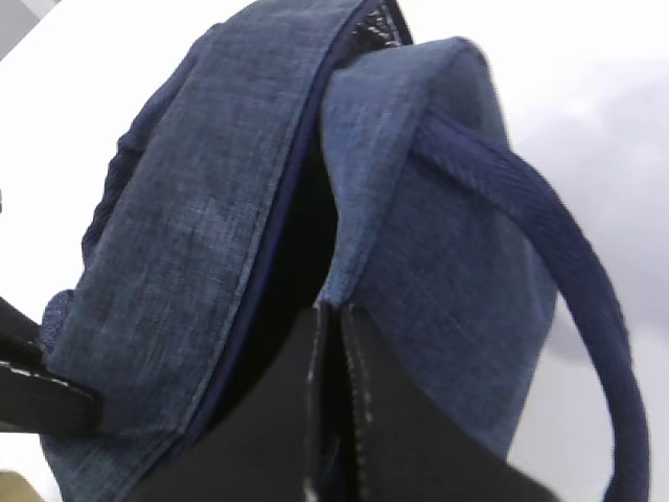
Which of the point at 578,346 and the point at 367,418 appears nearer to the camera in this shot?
the point at 367,418

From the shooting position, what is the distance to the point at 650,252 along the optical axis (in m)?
0.30

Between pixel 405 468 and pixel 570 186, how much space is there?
318 mm

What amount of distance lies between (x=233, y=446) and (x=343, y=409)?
0.126 ft

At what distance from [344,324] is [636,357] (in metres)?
0.24

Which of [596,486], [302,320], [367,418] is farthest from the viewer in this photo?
[596,486]

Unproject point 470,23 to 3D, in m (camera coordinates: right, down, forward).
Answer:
(0.114, -0.178, 0.441)

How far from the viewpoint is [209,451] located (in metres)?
0.07

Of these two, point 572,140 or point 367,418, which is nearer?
point 367,418

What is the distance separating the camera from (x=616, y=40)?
15.13 inches

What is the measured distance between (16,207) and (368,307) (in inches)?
20.68

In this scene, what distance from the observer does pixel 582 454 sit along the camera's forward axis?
265 millimetres

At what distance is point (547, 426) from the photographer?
0.28m

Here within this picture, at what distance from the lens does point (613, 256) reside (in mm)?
308

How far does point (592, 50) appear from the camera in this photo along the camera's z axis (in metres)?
0.39

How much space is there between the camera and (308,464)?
6.2 centimetres

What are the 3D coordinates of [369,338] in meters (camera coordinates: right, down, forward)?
(0.006, 0.021, 0.099)
